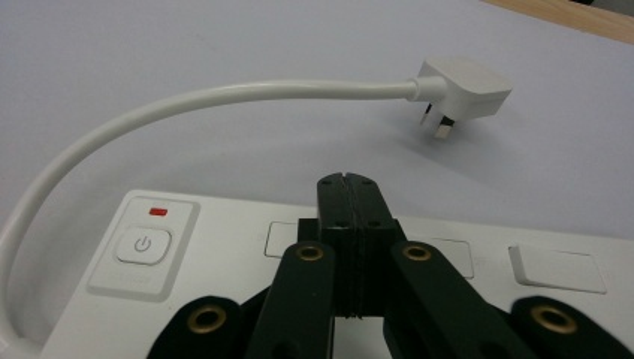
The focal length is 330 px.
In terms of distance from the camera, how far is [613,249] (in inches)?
4.64

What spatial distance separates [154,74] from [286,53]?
88 mm

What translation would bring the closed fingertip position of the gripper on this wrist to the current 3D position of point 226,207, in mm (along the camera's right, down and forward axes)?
(-44, 4, 13)

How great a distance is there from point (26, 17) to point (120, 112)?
0.15 m

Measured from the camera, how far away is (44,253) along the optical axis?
14.0cm

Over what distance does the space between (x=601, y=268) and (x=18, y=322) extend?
0.22 meters

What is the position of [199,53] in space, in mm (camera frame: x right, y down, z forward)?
(-81, -87, 224)

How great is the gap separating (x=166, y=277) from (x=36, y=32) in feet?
0.81

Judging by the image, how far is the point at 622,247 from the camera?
11.8 centimetres

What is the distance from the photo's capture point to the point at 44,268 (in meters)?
0.14

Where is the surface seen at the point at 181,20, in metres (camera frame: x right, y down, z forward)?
(-0.104, -0.122, 0.248)

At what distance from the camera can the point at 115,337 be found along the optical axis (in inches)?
3.91

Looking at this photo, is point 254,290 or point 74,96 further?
point 74,96

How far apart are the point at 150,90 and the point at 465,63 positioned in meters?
0.18

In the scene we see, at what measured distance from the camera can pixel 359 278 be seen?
7.8 cm

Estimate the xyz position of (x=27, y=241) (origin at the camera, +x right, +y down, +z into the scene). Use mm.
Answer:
(-128, 28, 143)

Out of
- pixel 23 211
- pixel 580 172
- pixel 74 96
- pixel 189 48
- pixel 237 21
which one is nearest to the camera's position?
pixel 23 211

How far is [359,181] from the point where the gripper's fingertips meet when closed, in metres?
0.01

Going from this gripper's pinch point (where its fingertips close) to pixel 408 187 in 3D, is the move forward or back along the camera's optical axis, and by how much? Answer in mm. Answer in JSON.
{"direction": "forward", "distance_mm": 49}

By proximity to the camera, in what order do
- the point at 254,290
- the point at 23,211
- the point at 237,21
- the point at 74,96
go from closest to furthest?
1. the point at 254,290
2. the point at 23,211
3. the point at 74,96
4. the point at 237,21

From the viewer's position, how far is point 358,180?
0.10 metres

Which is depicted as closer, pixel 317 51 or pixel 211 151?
pixel 211 151

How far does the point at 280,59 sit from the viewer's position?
8.69 inches

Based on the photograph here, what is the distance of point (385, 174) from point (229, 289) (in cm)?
9.5

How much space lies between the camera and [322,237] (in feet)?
0.25

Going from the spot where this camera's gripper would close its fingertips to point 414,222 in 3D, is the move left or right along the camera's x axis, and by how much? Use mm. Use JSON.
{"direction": "right", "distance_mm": 28}

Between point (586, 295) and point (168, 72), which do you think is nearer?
point (586, 295)
